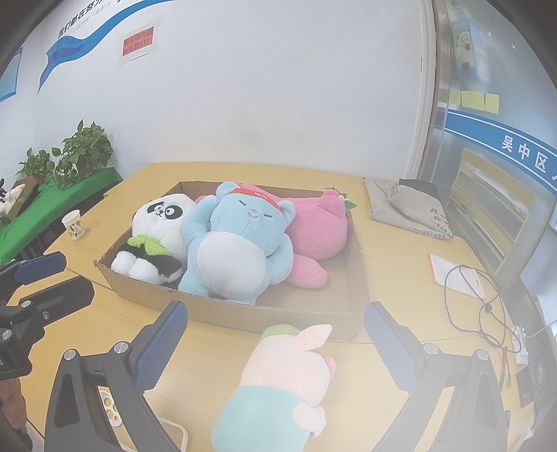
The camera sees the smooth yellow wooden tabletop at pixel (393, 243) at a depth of 492 millimetres.
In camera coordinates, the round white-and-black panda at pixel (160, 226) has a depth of 295 millimetres.
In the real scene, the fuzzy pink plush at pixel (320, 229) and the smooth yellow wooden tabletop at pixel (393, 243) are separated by 266 millimetres, point to point.
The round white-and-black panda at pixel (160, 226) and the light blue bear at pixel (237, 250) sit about 137 millimetres from each other.
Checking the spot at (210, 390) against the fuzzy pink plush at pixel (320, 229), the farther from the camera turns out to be the fuzzy pink plush at pixel (320, 229).
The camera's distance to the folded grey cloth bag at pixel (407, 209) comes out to 563 millimetres.
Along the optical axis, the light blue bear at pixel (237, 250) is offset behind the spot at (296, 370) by 87 millimetres.
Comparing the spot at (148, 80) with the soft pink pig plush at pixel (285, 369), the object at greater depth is the spot at (148, 80).
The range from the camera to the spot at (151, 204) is 331 millimetres.
